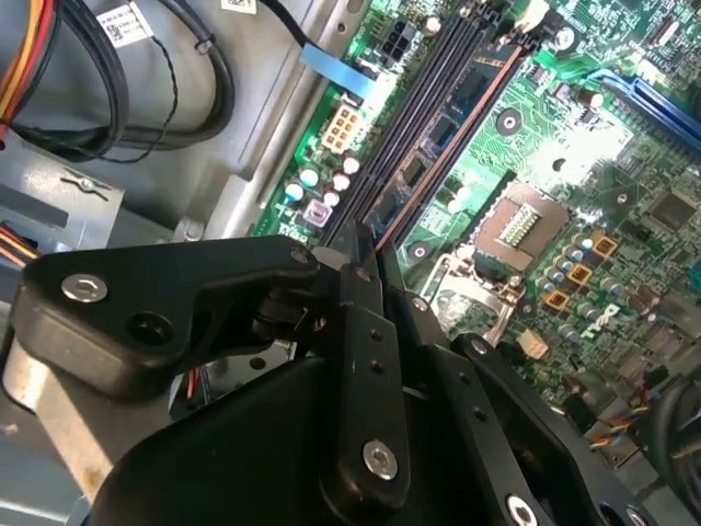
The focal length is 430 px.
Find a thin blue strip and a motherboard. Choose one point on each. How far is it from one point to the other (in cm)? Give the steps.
Thin blue strip: at (314, 59), depth ≈ 17.0 cm
Motherboard: at (519, 150), depth ≈ 20.5 cm
Gap in the image plane ≈ 9.8 cm
Depth gap = 20.5 − 17.0 = 3.5 cm
Straight-line distance = √(gap in the image plane² + depth gap²) = √(9.8² + 3.5²) = 10.4 cm
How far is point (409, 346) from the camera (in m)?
0.105
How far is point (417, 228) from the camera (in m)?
0.220
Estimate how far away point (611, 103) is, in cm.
19.7
